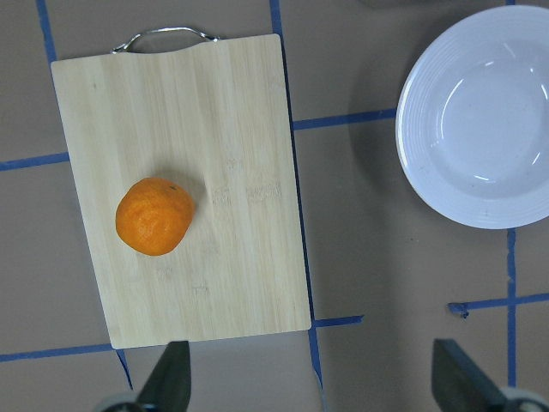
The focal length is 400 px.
point (300, 271) ↔ point (534, 211) distance (centimetres): 25.0
point (489, 71) z distance from camera (centimetres): 38.8
d(point (383, 368), point (298, 354)) (centimetres): 10.5
